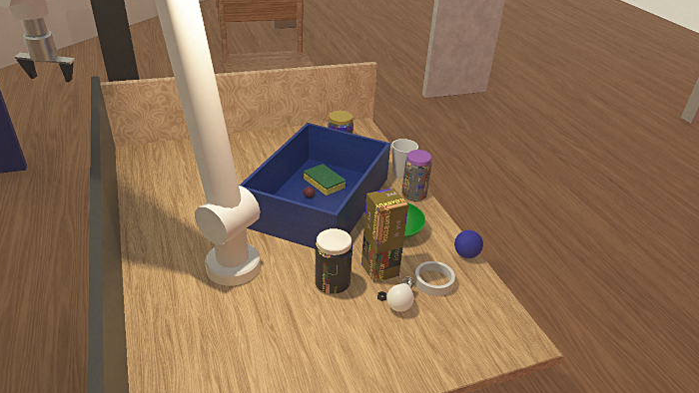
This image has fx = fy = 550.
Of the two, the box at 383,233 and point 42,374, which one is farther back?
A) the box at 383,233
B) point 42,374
B)

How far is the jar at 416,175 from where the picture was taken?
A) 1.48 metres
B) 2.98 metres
A)

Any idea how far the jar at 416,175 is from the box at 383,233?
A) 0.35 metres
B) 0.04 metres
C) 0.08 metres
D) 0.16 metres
A)

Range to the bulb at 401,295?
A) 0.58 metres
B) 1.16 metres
B)

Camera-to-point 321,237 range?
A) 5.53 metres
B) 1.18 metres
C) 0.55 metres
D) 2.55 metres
B)

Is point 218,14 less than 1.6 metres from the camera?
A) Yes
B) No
B)

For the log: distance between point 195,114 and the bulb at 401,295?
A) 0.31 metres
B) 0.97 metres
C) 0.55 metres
C)

